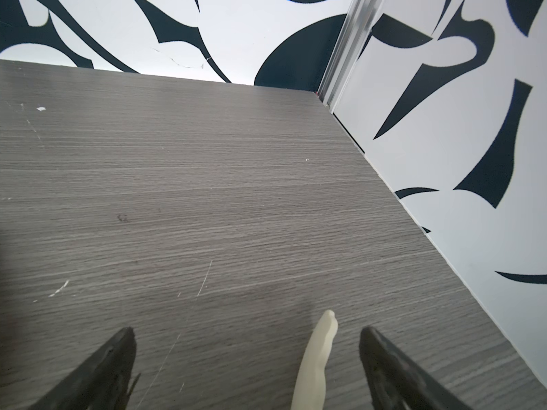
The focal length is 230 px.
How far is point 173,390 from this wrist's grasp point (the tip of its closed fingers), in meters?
0.070

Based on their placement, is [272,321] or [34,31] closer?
[272,321]

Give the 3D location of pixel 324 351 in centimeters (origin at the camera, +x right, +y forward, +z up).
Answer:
(2.7, 12.7, -7.4)

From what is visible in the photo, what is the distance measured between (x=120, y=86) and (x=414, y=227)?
40.6cm

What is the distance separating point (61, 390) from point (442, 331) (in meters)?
0.242

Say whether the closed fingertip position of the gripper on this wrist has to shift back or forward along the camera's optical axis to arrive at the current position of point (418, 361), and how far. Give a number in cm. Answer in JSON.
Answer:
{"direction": "back", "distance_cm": 2.0}

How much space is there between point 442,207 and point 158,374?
35.7 centimetres

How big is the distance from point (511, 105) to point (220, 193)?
0.999ft

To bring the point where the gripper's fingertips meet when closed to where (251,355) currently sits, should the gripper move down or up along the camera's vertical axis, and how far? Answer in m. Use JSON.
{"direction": "down", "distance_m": 0.038}

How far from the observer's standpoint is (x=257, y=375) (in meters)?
0.139

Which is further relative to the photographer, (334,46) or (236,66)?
(334,46)

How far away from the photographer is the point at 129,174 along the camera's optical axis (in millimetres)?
207

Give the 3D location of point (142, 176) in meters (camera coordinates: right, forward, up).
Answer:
(-0.128, 0.210, 0.026)

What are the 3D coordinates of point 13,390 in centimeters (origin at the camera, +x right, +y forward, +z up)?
(-13.2, 10.1, -8.8)

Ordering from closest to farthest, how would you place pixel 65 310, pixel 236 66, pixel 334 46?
pixel 65 310
pixel 236 66
pixel 334 46

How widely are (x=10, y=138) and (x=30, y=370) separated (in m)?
0.209

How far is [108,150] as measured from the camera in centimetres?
22.0

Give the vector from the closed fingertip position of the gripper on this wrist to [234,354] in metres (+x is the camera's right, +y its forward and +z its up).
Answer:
(-0.014, 0.049, -0.036)

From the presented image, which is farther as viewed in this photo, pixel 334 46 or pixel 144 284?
pixel 334 46

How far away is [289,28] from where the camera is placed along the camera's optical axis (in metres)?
0.401

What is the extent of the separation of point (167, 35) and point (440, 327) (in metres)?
0.475

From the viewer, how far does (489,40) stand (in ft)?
0.894

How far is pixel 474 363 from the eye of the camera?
0.614 ft

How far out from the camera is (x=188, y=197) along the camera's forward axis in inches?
8.25

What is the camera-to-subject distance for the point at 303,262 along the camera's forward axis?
0.657 ft

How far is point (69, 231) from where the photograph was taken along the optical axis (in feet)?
0.517

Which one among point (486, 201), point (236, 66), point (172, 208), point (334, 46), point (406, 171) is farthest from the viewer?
point (334, 46)
